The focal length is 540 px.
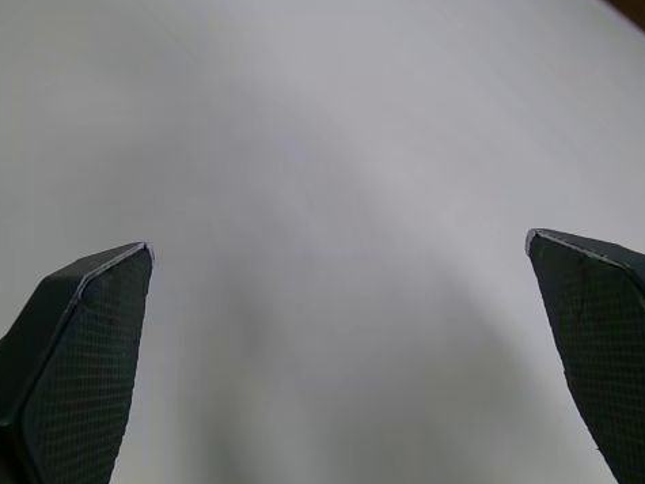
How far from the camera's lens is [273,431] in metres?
0.13

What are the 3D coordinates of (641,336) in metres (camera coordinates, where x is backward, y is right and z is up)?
(-0.072, 0.041, -0.012)

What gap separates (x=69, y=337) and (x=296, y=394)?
0.08m

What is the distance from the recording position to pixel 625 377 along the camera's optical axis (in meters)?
0.08

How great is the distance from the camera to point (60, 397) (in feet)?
0.21

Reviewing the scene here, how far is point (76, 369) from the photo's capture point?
67 mm

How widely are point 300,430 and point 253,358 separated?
0.02m

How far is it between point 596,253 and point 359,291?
88mm

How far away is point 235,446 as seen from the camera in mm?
128

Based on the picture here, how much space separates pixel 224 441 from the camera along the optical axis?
5.02 inches

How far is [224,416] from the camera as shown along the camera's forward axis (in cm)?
13.1

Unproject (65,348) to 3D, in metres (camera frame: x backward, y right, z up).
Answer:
(-0.064, -0.032, -0.013)

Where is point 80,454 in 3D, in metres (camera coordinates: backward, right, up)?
(-0.068, -0.031, -0.027)

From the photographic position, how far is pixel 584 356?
8.6cm

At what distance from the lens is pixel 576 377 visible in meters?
0.09
